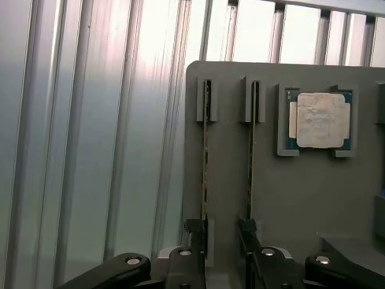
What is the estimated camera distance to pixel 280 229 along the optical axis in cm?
25.5

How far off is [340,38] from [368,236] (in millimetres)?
171

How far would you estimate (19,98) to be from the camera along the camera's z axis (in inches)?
10.18

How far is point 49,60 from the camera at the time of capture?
25.7 centimetres

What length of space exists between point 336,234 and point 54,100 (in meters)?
0.260

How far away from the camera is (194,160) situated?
0.255m

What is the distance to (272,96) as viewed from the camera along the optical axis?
249 mm

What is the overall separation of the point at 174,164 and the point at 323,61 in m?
0.154

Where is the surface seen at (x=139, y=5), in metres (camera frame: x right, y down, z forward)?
(-0.044, -0.117, 0.259)

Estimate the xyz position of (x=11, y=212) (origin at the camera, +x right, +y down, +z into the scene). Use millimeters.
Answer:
(-151, 56, 264)

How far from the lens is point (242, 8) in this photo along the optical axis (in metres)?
0.255

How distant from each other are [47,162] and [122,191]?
0.067 m

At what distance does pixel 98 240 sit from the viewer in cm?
26.5

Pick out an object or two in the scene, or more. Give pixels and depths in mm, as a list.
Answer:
- square silver processor chip (320, 120): 239 mm
- gray holder (301, 202): 255 mm

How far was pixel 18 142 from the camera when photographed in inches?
10.27
